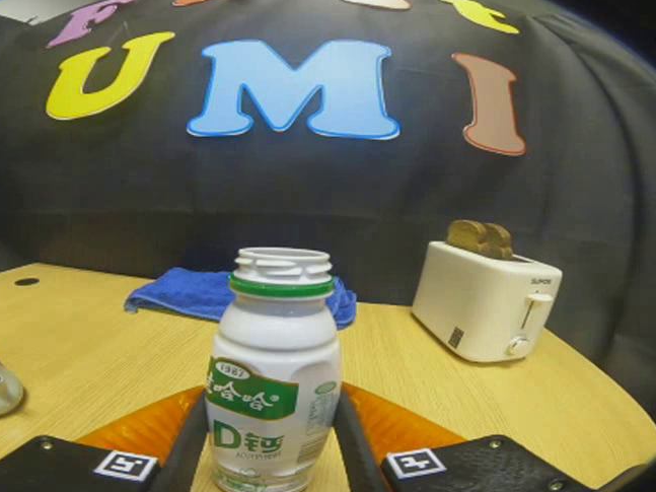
nearest to cam (the spot at pixel x=266, y=295|the spot at pixel x=6, y=147) ... spot at pixel x=266, y=295
viewer distance to the spot at pixel x=151, y=86 (inches) ... 21.3
depth reading for the spot at pixel x=227, y=48 (inches) ... 20.9
the spot at pixel x=485, y=343 vs the spot at pixel x=127, y=101 farther ... spot at pixel x=127, y=101
line length the spot at pixel x=151, y=86 to the spot at pixel x=266, y=295 (inches) ... 26.3
the spot at pixel x=459, y=431 depth from viewpoint (inches) ... 8.5
